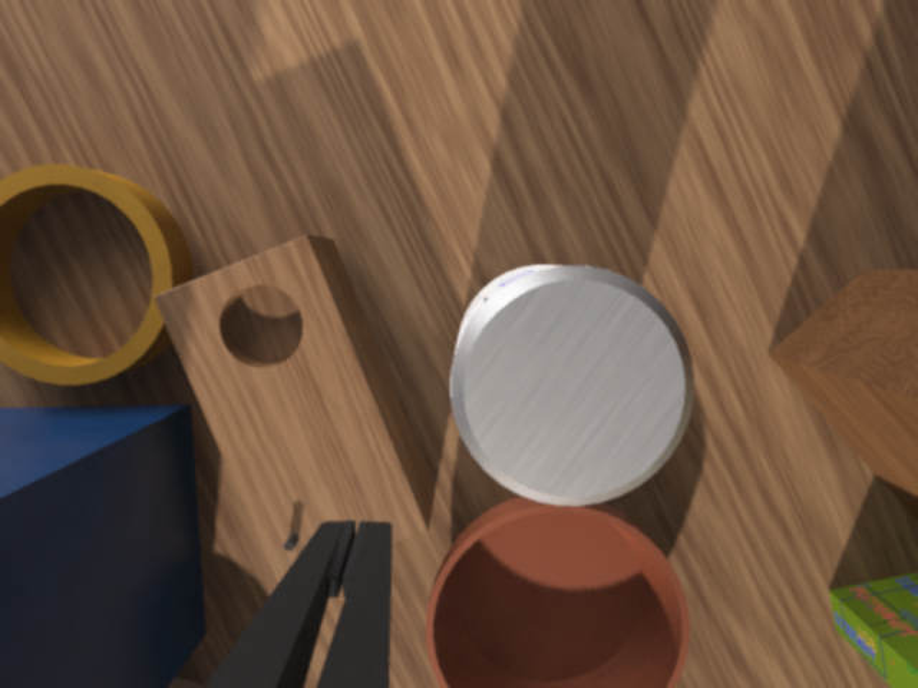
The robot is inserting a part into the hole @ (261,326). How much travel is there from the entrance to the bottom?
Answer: 0.4 in.
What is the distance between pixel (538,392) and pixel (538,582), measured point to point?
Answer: 5.8 in.
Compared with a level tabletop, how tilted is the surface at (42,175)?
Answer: 0 degrees.
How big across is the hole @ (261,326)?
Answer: 1.3 in.
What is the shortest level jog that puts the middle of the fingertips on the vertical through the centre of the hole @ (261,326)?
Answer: 2.6 in.
